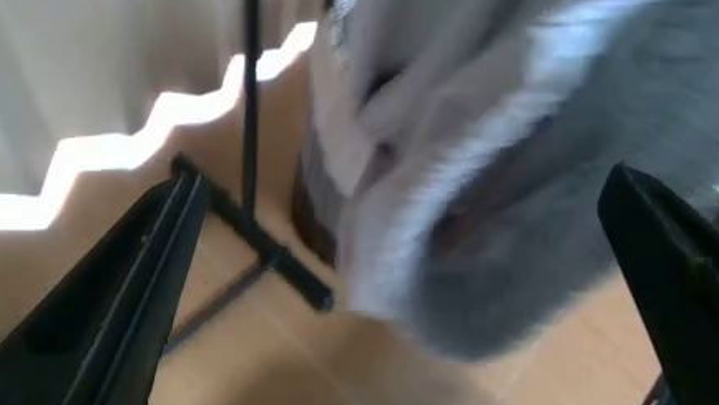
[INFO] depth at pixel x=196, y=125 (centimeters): 97.8
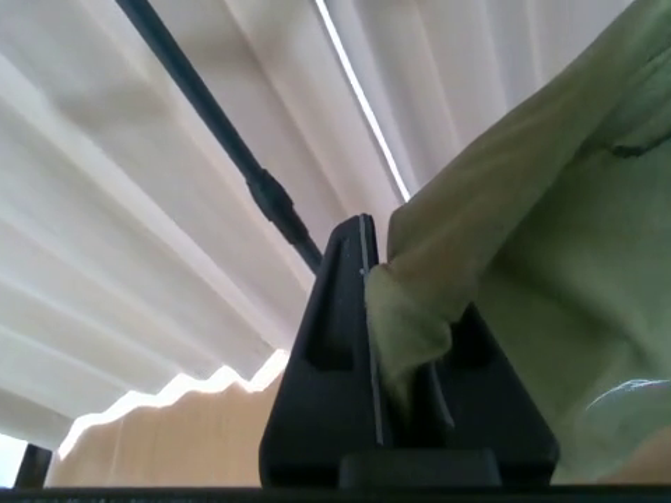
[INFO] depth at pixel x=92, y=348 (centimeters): 100.5
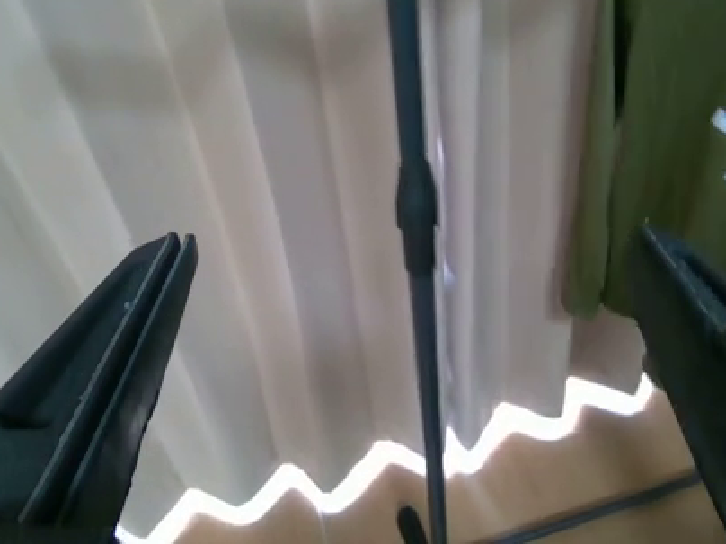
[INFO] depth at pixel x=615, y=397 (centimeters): 108.7
